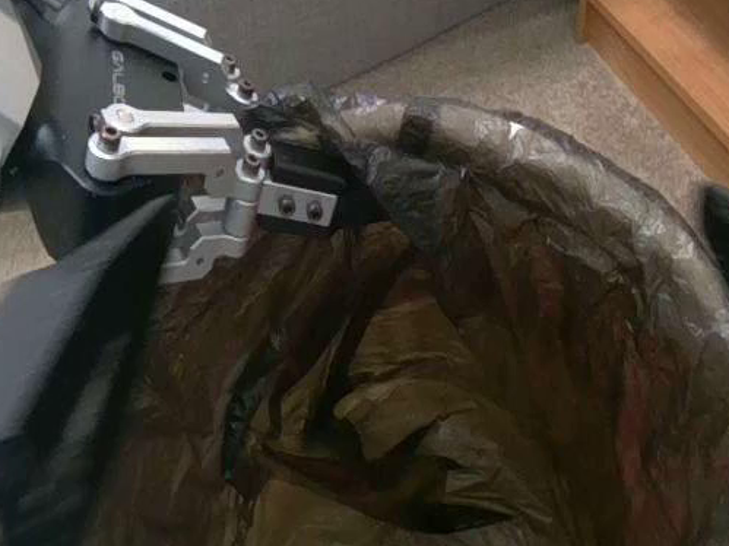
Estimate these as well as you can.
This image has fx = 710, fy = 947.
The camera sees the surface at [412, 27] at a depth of 97.2 centimeters.
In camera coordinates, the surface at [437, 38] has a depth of 100.1 centimeters.
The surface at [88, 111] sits 22.8 centimeters from the camera.
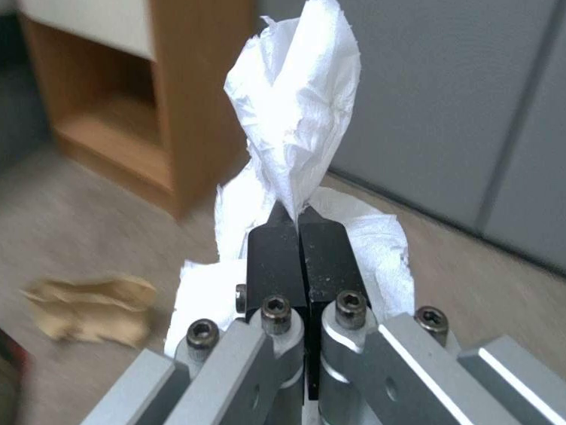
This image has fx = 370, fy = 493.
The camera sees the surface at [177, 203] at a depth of 75.3 centimeters.
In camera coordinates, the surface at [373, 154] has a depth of 84.0 centimeters.
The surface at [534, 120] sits 65.6 centimeters from the camera.
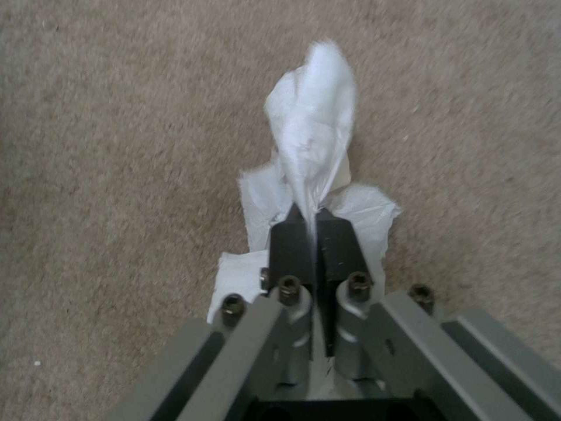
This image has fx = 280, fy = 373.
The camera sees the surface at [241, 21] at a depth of 17.1 centimeters.
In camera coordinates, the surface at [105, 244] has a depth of 13.8 centimeters.
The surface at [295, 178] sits 13.6 centimeters from the camera.
